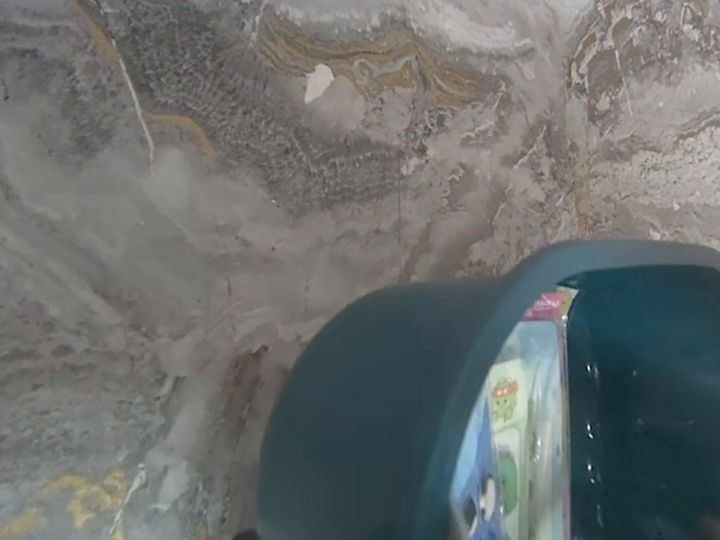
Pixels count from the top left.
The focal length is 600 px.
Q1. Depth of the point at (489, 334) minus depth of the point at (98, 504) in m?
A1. -0.055 metres

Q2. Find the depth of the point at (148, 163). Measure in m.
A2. 0.169 metres

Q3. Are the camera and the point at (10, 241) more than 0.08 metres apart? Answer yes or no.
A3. yes

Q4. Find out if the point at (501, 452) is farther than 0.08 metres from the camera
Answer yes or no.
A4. yes

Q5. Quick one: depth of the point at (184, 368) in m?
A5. 0.173 metres

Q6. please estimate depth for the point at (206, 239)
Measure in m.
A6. 0.174 metres

